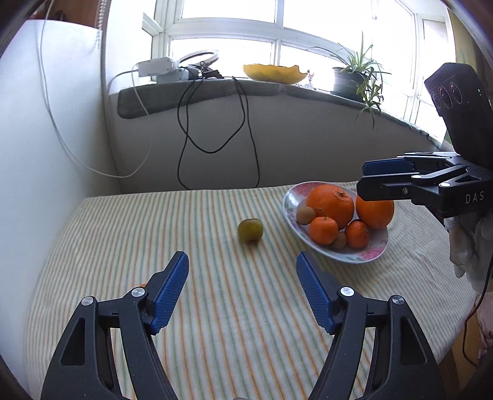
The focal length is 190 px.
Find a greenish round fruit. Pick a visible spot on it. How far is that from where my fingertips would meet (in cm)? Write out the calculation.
Where the fingertips would meet: pixel (242, 254), depth ~ 13.1 cm
Greenish round fruit: pixel (250, 231), depth ~ 23.3 cm
Forward = object depth - fingertip depth = 23.3 - 13.1 = 10.2 cm
Right of the fingertips ~ 1.0 cm
Down from the fingertips ~ -0.2 cm
Total distance = sqrt(forward**2 + right**2 + down**2) = sqrt(10.2**2 + 1.0**2 + (-0.2)**2) = 10.3 cm
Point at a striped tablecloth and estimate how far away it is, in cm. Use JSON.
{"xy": [216, 323], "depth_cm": 15.7}
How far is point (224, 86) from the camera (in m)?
0.39
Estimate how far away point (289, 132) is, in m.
0.50
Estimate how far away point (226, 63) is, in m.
0.95
